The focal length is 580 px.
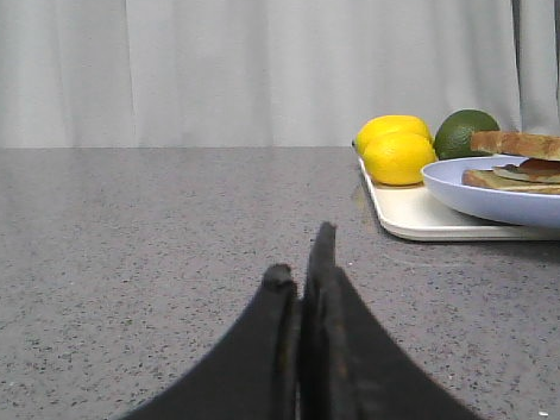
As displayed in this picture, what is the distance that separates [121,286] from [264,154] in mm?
391

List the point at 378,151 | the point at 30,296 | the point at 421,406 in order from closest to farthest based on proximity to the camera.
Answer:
the point at 421,406
the point at 30,296
the point at 378,151

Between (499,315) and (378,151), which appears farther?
(378,151)

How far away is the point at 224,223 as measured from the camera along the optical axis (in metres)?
0.517

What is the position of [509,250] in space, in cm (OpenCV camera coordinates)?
(17.5, 3.1, 44.1)

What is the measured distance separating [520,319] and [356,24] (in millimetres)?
502

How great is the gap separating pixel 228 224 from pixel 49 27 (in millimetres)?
422

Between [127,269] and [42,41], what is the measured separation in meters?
0.463

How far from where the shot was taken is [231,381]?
2.99 inches

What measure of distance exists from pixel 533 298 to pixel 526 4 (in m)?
0.500

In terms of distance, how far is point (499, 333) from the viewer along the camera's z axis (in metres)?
0.327

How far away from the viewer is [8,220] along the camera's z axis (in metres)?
0.538

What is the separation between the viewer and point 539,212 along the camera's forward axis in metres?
0.405

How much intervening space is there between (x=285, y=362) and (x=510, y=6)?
74.6 cm

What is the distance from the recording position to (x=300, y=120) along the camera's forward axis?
0.786 meters

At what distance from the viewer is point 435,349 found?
1.033 ft

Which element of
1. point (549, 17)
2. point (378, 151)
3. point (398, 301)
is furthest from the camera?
point (549, 17)

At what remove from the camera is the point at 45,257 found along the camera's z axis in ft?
1.487

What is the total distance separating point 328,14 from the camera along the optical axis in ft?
2.415

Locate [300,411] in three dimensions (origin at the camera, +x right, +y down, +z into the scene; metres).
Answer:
(0.003, 0.033, 0.099)

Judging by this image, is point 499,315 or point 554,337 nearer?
point 554,337

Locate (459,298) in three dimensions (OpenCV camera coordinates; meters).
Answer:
(0.114, 0.056, 0.368)

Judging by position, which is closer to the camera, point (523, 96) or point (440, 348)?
point (440, 348)
